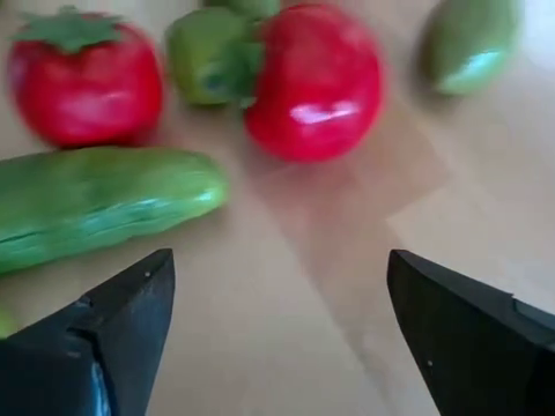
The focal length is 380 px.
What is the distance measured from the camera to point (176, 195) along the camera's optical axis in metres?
0.155

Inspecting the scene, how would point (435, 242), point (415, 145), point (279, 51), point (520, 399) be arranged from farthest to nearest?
point (415, 145) > point (435, 242) > point (279, 51) > point (520, 399)

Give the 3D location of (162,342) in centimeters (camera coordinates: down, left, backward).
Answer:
(3.5, 3.0, -9.5)

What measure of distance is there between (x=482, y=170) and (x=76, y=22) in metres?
0.205

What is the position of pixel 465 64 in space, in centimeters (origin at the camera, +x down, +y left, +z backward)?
(-7.3, -9.4, -19.8)

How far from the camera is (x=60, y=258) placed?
0.155 meters

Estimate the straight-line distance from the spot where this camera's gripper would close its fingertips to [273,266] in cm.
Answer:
6.7

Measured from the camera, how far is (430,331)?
0.301ft

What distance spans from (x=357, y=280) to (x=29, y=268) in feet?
0.502

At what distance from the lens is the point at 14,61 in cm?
15.3

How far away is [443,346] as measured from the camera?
0.286ft

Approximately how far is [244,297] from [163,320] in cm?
7.6

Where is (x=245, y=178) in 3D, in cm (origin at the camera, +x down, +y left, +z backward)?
(-1.5, 1.7, -19.4)

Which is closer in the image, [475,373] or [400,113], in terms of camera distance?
[475,373]

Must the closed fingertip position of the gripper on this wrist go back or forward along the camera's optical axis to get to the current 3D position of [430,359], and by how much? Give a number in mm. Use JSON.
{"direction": "back", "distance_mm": 18}

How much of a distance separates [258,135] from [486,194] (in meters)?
0.120

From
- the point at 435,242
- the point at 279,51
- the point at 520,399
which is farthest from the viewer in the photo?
the point at 435,242

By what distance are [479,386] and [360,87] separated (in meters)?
0.118

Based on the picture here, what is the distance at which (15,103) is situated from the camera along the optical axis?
157 millimetres

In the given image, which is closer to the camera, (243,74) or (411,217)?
(243,74)

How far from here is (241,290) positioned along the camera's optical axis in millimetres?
170

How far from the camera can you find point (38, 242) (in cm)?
14.3

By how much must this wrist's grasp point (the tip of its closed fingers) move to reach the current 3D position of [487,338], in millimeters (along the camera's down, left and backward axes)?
(6, -38, 35)

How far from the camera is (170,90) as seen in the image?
0.705ft

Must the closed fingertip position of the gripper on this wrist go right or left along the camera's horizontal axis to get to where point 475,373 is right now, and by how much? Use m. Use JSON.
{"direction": "right", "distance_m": 0.038}

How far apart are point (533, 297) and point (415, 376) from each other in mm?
67
